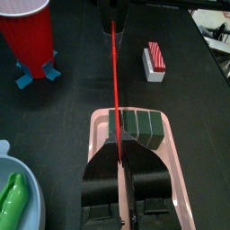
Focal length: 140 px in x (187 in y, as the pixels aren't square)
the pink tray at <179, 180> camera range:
21.2 cm
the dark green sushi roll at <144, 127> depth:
21.0 cm
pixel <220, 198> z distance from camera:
21.5 cm
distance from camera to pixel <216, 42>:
90.8 cm
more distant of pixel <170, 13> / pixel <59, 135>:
pixel <170, 13>
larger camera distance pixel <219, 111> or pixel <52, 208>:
pixel <219, 111>
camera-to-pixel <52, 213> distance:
18.5 cm
